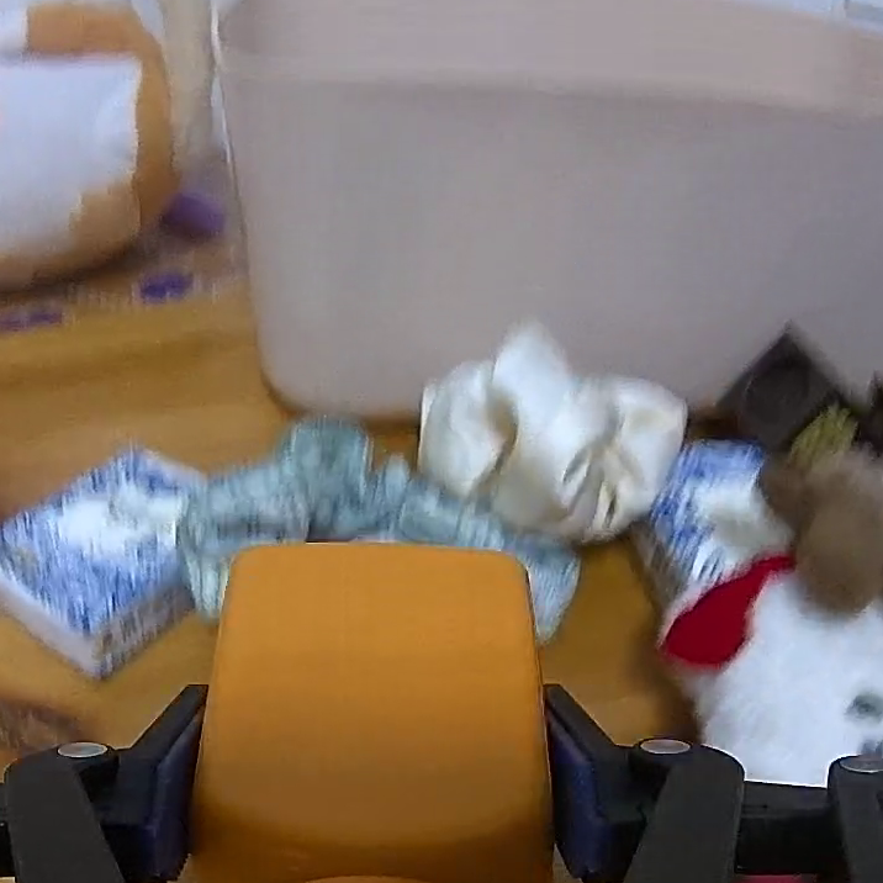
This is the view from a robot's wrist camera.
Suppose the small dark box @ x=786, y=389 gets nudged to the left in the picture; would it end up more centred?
Yes.

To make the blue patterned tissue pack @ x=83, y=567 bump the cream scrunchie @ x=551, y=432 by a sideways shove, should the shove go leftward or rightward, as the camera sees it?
Rightward.

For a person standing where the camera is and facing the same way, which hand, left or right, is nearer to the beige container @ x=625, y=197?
Right.

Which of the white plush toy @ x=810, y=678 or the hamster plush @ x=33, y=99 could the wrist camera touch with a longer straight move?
The hamster plush.

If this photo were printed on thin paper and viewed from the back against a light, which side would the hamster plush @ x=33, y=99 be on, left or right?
Right.

